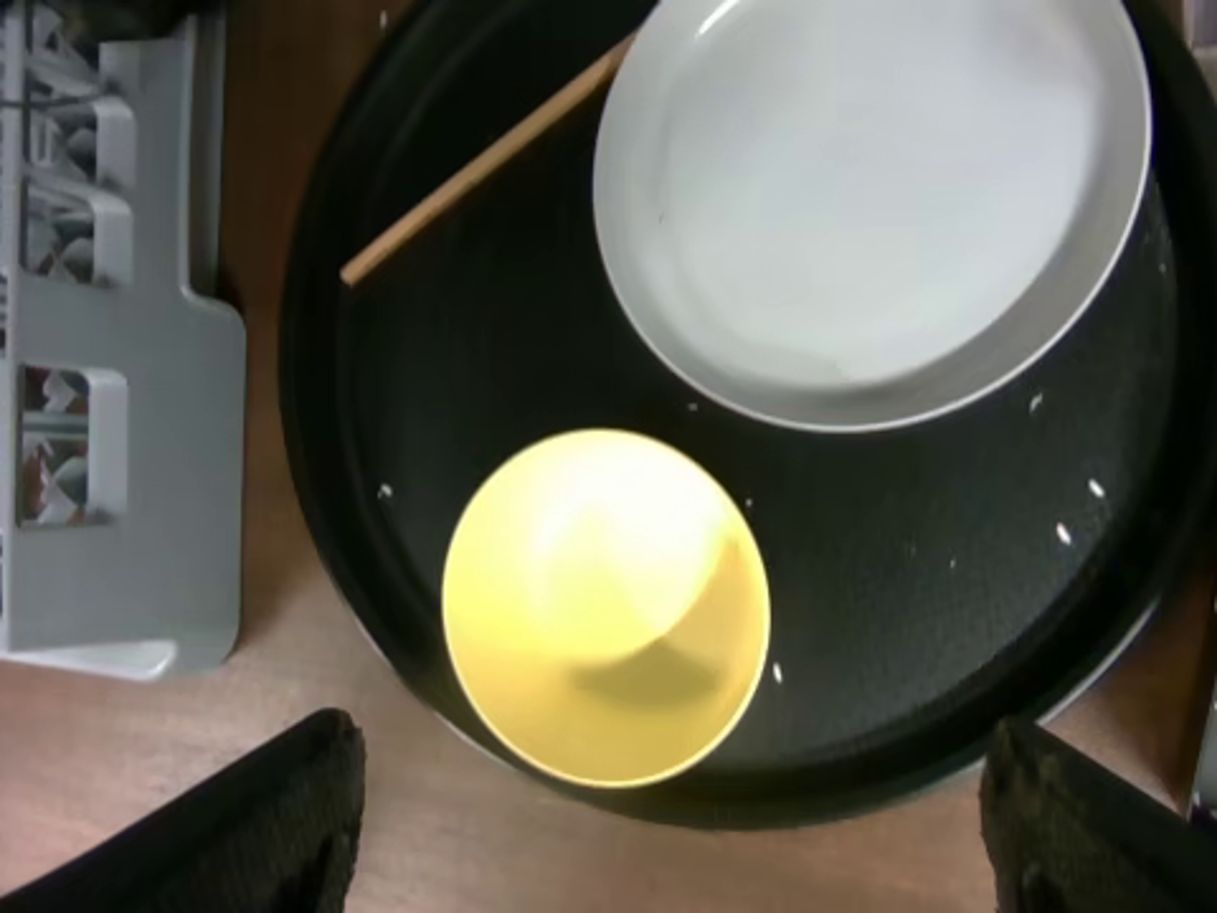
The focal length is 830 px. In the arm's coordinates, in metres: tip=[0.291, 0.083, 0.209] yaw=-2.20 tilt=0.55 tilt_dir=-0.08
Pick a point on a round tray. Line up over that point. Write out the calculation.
Round tray: at (959, 617)
Spot straight below the gripper: (849, 573)
Gap right in the picture ≈ 0.038 m
Gap up in the picture ≈ -0.015 m
Picture right, in the arm's axes = (cos(yaw), sin(yaw)) = (cos(-2.20), sin(-2.20)) = (-0.589, -0.808)
Picture up, in the arm's axes = (-sin(yaw), cos(yaw)) = (0.808, -0.589)
Move = gap right × picture right + gap up × picture up = 0.038 × (-0.589, -0.808) + (-0.015) × (0.808, -0.589) = (-0.035, -0.022) m
New position = tip + move = (0.291, 0.083) + (-0.035, -0.022) = (0.256, 0.061) m
Length of the move = √((-0.035)² + (-0.022)²) = 0.041 m
Already lined up (within 0.02 m)? 0.041 ≥ 0.02, so no
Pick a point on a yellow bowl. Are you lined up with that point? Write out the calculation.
Yellow bowl: at (604, 574)
Spot straight below the gripper: (849, 573)
Gap right in the picture ≈ -0.091 m
Gap up in the picture ≈ -0.003 m
Picture right, in the arm's axes = (cos(yaw), sin(yaw)) = (cos(-2.20), sin(-2.20)) = (-0.589, -0.808)
Picture up, in the arm's axes = (-sin(yaw), cos(yaw)) = (0.808, -0.589)
Move = gap right × picture right + gap up × picture up = -0.091 × (-0.589, -0.808) + (-0.003) × (0.808, -0.589) = (0.051, 0.075) m
New position = tip + move = (0.291, 0.083) + (0.051, 0.075) = (0.342, 0.158) m
Length of the move = √(0.051² + 0.075²) = 0.091 m
Lined up (within 0.02 m)? 0.091 ≥ 0.02, so no
